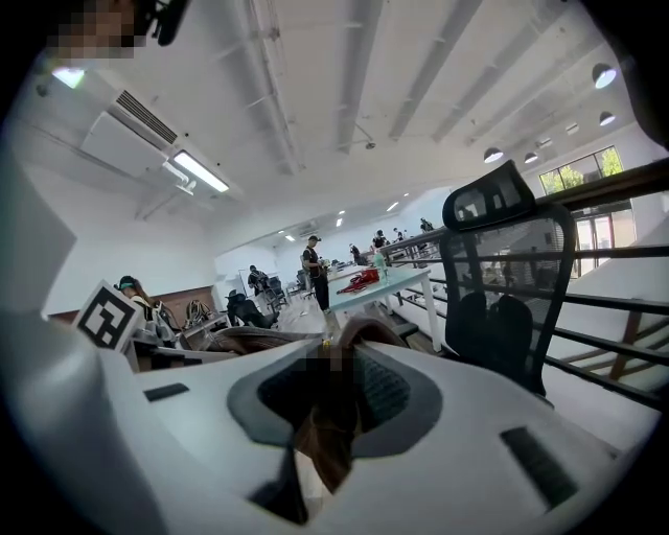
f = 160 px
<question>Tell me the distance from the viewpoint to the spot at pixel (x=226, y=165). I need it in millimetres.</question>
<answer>Roughly 2472 millimetres</answer>
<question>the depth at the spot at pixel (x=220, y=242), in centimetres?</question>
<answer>Roughly 363.3 centimetres</answer>
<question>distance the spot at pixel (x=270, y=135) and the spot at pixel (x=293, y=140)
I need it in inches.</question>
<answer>Roughly 17.3 inches</answer>
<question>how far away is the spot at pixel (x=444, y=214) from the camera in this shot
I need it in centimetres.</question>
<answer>Roughly 53.7 centimetres</answer>
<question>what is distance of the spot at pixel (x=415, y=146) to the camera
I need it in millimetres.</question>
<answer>Roughly 3585 millimetres</answer>
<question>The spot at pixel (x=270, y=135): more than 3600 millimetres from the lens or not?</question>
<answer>No</answer>
